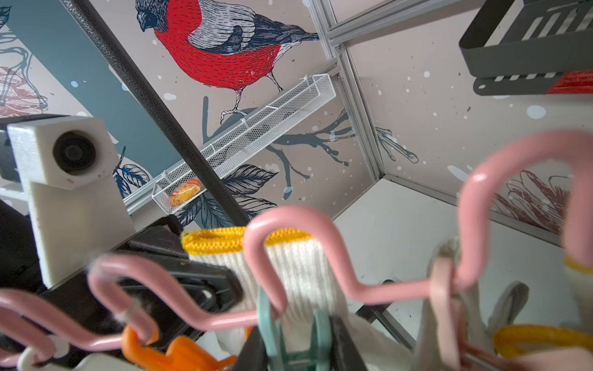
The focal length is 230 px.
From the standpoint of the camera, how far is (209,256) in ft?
0.376

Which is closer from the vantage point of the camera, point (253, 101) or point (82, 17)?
point (82, 17)

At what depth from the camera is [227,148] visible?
1.826 ft

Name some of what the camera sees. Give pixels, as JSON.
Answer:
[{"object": "knit glove", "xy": [301, 269]}, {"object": "teal clothespin", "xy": [294, 360]}]

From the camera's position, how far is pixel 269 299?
80mm

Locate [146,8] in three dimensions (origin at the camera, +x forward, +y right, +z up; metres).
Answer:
(0.468, -0.294, 0.324)

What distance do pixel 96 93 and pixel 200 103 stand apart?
0.634 feet

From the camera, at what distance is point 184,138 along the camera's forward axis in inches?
8.97

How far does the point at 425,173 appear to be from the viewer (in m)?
0.649

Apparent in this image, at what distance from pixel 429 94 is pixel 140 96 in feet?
1.762

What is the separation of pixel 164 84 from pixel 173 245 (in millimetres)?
493

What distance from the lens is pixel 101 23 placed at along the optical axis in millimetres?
178

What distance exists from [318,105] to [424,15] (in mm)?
246

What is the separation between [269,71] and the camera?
59.4 cm

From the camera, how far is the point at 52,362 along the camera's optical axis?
4.38 inches

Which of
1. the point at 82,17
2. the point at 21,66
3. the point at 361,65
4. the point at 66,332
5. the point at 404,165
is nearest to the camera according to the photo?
the point at 66,332

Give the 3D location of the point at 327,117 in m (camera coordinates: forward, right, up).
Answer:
(0.694, 0.091, 0.185)

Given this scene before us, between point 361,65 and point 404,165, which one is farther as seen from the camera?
point 404,165
